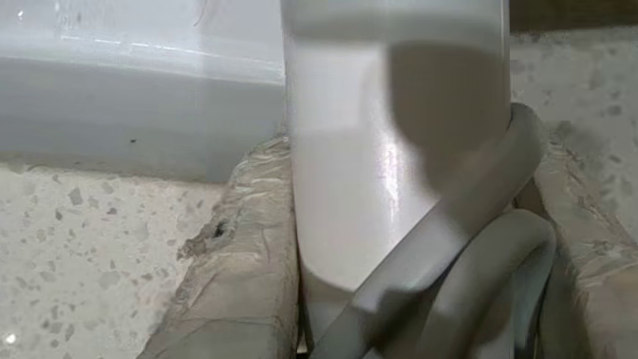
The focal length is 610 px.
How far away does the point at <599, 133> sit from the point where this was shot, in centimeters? 14.8 centimeters.
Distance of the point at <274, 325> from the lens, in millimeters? I'd say 75 millimeters.
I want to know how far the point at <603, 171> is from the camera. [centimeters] It's roughly 15.0 centimeters from the lens.
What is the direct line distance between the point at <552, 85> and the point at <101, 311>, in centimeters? About 13.8 centimeters apart.
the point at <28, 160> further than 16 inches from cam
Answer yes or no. No
